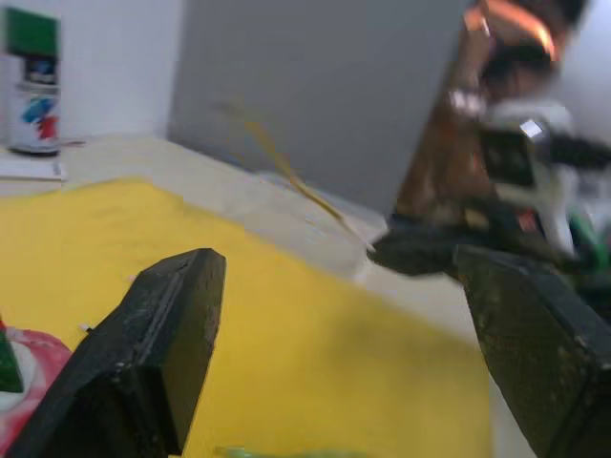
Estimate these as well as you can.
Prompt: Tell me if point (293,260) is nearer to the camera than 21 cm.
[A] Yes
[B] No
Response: B

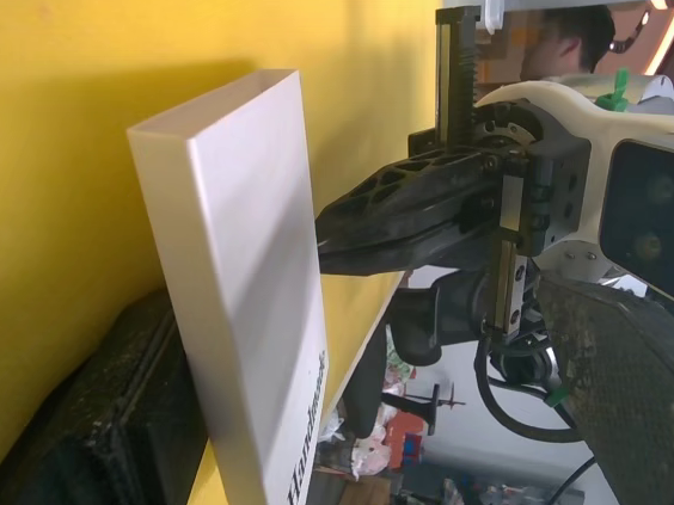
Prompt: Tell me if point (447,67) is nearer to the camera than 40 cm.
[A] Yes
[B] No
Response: A

